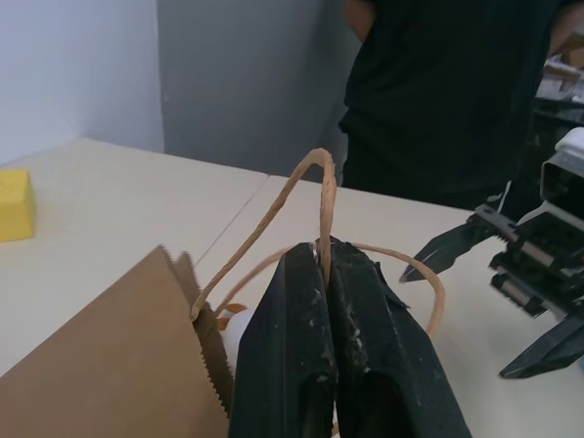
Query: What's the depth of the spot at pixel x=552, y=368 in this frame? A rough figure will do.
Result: Roughly 18 centimetres from the viewpoint.
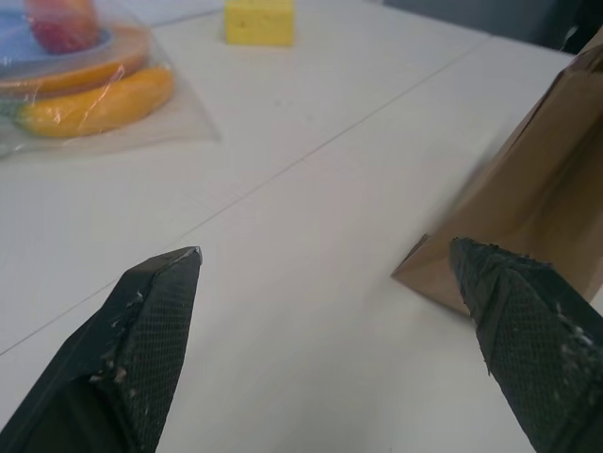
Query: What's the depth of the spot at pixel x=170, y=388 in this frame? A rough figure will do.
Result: Roughly 8 centimetres from the viewpoint.
